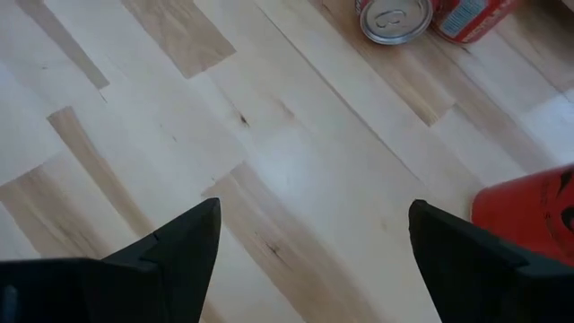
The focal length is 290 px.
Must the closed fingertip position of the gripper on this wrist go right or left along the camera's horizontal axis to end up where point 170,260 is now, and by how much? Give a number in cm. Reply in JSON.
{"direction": "left", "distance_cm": 3.8}

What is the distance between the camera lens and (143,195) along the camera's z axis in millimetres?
177

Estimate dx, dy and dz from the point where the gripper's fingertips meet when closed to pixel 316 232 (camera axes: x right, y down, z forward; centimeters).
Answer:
(0.7, 2.8, 8.3)

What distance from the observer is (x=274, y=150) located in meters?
0.205

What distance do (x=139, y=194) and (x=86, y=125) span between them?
58 mm

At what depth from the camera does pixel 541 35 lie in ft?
1.012

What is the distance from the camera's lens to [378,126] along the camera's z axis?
23.0 cm

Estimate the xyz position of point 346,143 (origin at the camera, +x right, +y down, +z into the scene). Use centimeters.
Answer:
(4.3, -1.5, 21.9)

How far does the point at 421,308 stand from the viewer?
19.2cm

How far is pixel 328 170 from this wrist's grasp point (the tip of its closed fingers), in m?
0.102

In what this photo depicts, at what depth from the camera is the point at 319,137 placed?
0.216 metres

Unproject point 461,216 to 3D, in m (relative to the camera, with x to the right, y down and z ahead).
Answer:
(0.131, 0.042, 0.220)

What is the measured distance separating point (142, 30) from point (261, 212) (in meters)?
0.161

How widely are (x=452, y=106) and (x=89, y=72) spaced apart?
0.286 m

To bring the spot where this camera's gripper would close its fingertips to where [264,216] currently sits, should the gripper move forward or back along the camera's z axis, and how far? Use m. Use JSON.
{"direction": "forward", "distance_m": 0.079}

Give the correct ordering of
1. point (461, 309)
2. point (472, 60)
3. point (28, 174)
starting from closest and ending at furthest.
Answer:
point (461, 309) < point (28, 174) < point (472, 60)

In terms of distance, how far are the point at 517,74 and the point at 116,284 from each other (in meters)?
0.364

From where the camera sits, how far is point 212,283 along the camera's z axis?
16.9cm

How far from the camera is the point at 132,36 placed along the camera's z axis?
0.685 feet

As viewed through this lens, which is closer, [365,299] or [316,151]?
[365,299]

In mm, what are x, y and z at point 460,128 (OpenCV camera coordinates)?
(147, -29, 247)

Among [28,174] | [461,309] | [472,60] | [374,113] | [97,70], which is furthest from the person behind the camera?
[472,60]

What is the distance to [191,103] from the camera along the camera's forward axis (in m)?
0.202

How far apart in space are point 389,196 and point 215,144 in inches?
5.13

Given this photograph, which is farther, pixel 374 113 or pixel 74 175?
pixel 374 113

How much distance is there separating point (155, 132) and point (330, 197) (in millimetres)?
126

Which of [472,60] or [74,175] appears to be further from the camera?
[472,60]
